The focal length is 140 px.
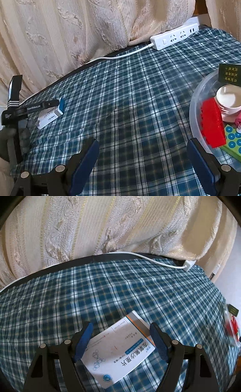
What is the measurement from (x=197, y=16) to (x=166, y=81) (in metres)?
0.41

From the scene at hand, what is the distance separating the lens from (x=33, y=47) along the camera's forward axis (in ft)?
1.56

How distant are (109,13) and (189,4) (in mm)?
248

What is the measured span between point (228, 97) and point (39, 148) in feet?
1.37

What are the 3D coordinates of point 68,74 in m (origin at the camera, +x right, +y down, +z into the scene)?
(-0.235, -0.107, 0.589)

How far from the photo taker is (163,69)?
0.32 m

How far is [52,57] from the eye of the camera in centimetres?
53.2

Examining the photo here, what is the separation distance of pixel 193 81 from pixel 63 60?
505 millimetres

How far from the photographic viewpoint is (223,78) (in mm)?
167

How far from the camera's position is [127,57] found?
1.483ft

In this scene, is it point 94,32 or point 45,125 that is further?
point 94,32

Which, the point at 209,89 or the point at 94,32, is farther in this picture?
the point at 94,32

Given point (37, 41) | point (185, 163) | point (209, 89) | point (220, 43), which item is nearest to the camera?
point (185, 163)

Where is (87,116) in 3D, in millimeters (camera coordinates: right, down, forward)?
(-75, 41, 307)

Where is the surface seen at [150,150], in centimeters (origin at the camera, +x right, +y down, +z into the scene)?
(4.2, 7.4, 18.5)

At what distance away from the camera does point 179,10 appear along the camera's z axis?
1.045ft

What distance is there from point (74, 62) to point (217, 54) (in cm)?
52.3

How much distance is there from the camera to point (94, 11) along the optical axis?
359 millimetres

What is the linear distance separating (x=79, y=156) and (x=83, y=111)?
24.9 cm

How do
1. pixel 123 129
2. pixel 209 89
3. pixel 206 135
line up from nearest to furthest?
pixel 206 135 < pixel 209 89 < pixel 123 129

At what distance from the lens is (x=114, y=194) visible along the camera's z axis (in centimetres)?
15.6

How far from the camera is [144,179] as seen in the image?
15.6cm
